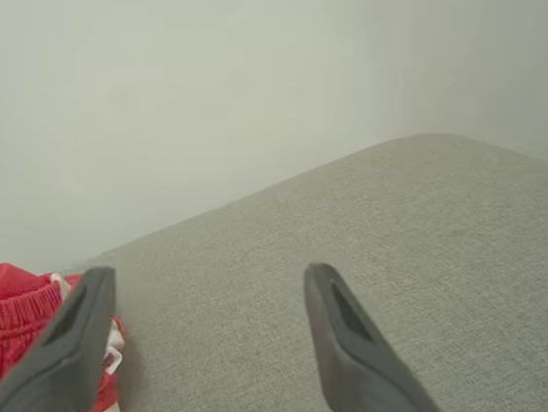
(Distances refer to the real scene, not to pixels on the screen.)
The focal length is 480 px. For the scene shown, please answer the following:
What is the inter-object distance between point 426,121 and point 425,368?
54.3 cm

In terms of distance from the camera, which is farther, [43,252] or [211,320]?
[43,252]

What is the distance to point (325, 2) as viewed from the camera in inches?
25.43

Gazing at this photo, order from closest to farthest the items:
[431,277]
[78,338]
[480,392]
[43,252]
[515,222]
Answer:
[78,338]
[480,392]
[431,277]
[515,222]
[43,252]

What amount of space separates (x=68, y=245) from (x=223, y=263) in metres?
0.369

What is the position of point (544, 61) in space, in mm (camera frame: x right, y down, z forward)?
(382, -201, 741)

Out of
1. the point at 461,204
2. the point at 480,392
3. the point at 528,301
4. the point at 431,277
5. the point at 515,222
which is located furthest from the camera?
the point at 461,204

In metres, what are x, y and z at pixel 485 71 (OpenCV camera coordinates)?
(0.294, -0.185, 0.726)

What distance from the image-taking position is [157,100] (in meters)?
0.631

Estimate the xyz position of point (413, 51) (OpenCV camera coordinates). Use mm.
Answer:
(186, -204, 694)

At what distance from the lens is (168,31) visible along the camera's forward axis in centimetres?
61.1

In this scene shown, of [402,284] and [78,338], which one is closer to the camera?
[78,338]

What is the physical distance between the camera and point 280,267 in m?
0.357

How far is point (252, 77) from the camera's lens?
653 mm

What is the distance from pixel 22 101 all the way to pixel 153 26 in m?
0.188

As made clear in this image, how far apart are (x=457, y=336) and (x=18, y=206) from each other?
579 mm

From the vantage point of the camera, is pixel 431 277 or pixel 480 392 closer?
pixel 480 392

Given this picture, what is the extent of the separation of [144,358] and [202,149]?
0.406 metres

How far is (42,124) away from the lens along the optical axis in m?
0.603

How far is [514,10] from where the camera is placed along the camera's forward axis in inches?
27.76

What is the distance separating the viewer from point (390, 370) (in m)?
0.081

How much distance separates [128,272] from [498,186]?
316mm

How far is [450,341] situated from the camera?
0.839ft
